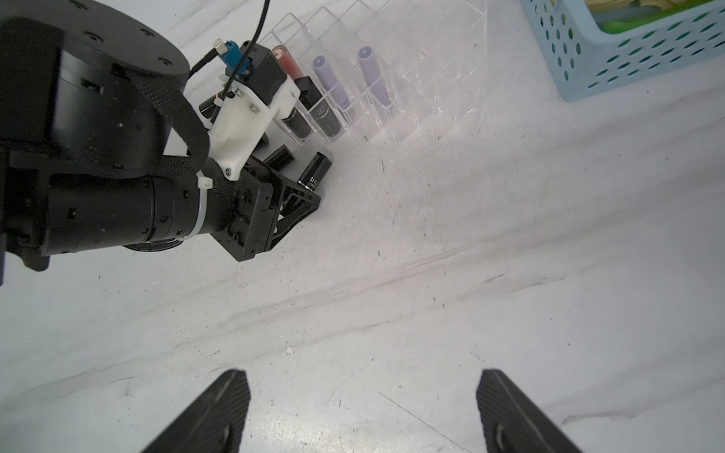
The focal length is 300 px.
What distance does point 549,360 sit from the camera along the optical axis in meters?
0.24

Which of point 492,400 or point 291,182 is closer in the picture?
point 492,400

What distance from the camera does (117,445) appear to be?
33.7 cm

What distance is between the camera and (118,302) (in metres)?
0.38

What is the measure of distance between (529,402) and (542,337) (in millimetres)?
199

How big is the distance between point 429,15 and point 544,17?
12.7 centimetres

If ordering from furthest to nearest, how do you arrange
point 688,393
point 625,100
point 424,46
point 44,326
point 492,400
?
point 44,326
point 424,46
point 625,100
point 688,393
point 492,400

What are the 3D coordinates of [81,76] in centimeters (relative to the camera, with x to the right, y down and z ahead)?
(-12.2, -6.1, 12.5)

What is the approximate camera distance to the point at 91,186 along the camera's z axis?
0.15 metres

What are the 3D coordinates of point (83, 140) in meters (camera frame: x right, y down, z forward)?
(-0.130, -0.038, 0.135)

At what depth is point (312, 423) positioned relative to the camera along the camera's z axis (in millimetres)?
282

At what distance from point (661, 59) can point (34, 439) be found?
2.489 ft

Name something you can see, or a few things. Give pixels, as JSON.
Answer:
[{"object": "organizer", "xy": [431, 68]}]

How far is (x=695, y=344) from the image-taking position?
219mm

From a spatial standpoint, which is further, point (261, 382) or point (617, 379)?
point (261, 382)

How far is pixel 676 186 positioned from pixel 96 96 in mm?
393

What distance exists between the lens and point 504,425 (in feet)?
0.28

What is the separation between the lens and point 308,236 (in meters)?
0.32
